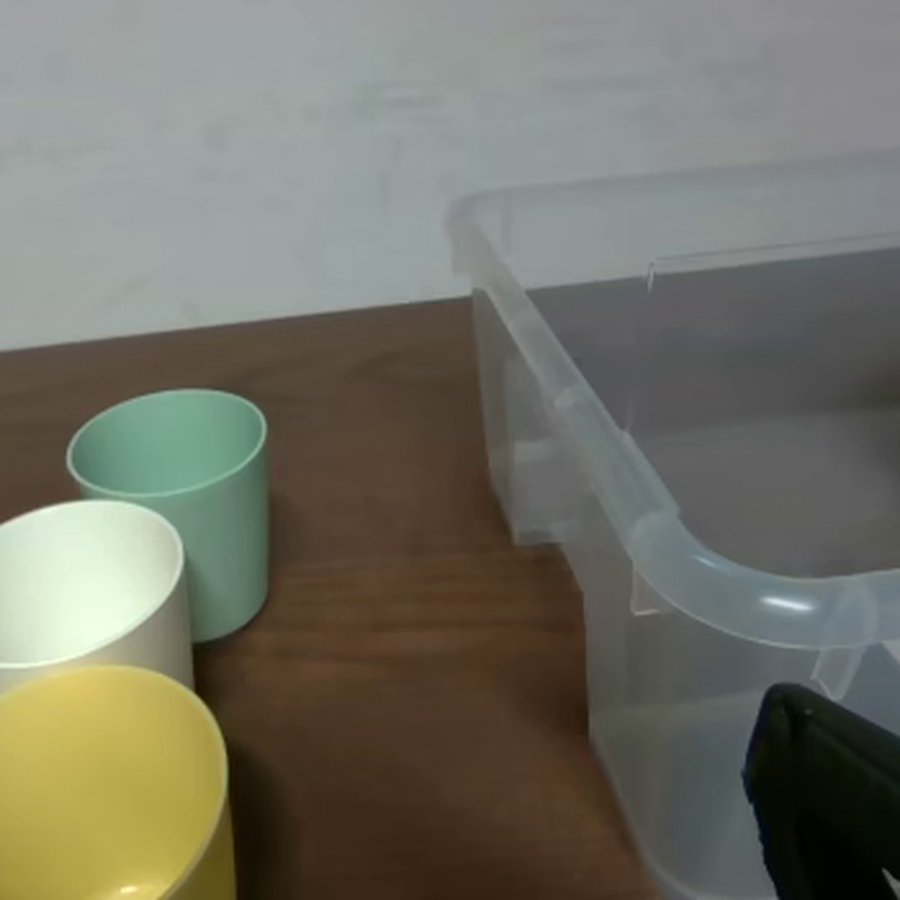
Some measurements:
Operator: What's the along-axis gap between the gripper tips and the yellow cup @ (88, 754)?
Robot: 95 millimetres
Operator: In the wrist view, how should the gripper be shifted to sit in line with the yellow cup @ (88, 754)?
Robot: 66 millimetres left, 105 millimetres down
